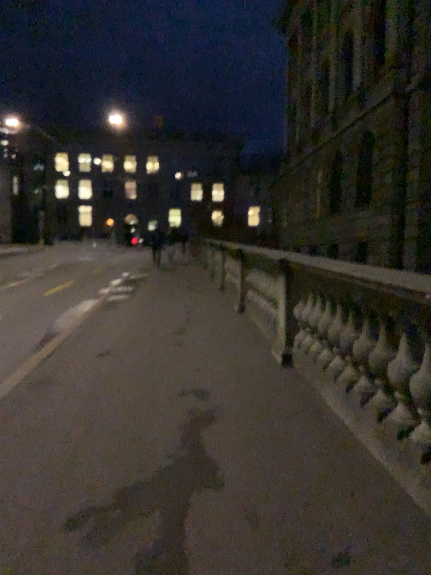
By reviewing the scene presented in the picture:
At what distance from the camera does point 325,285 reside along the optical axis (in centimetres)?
392

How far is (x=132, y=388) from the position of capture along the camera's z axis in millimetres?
4078

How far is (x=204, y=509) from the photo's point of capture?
229cm

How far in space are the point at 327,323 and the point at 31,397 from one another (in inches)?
97.3

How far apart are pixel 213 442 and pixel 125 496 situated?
741 millimetres

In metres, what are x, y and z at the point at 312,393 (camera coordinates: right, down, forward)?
(0.77, 0.89, 3.85)

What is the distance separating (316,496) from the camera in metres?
2.37

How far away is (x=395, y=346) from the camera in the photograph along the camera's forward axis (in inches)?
107

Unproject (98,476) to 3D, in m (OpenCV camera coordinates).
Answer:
(-0.63, 1.06, 2.63)

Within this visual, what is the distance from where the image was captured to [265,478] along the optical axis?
8.41 ft

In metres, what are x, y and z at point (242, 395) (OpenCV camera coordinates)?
(0.22, 0.90, 3.84)

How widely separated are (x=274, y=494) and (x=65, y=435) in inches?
58.6

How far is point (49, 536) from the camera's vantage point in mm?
2125

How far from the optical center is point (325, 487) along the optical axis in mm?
2445

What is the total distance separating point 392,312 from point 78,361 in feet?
10.7

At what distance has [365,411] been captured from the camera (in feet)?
10.0

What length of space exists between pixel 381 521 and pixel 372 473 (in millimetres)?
421
